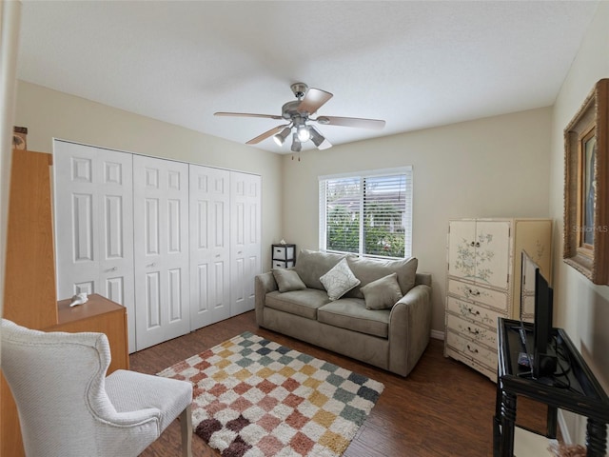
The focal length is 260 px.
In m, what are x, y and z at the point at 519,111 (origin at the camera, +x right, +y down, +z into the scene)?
(2.21, -1.20, 2.66)

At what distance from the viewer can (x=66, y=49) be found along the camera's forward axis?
1.74 meters

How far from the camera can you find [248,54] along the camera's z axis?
1.78 meters

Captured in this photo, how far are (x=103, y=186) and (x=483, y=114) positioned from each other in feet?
13.2

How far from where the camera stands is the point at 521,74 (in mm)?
2006

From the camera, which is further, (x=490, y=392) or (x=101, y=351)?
(x=490, y=392)

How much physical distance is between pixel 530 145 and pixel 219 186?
365cm

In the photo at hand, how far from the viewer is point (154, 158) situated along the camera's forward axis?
2979mm

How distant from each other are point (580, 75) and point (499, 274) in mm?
1515

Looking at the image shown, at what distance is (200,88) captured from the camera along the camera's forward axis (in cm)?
225

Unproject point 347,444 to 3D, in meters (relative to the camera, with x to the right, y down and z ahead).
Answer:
(0.28, 1.40, 1.68)

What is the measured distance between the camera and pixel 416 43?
1.66 m

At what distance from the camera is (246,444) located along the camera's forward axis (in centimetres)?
167

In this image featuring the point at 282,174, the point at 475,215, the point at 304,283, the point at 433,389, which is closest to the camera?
the point at 433,389

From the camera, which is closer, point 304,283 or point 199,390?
point 199,390

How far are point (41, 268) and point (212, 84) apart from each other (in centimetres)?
176

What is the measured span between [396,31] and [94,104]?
2.78 metres

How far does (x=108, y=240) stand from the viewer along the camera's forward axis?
2.63 meters

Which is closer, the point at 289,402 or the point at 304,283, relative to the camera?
the point at 289,402

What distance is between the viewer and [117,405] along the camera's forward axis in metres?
1.34

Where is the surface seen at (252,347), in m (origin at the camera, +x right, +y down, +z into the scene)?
(-0.59, 1.34, 2.92)

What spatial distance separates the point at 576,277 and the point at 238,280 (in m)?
3.62

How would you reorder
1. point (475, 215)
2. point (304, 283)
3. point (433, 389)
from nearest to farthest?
point (433, 389), point (475, 215), point (304, 283)
